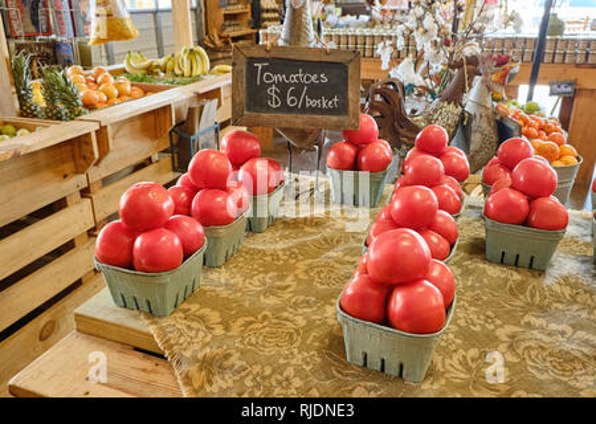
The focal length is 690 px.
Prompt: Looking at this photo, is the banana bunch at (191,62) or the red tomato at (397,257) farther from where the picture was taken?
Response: the banana bunch

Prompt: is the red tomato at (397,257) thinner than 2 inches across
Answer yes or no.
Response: no

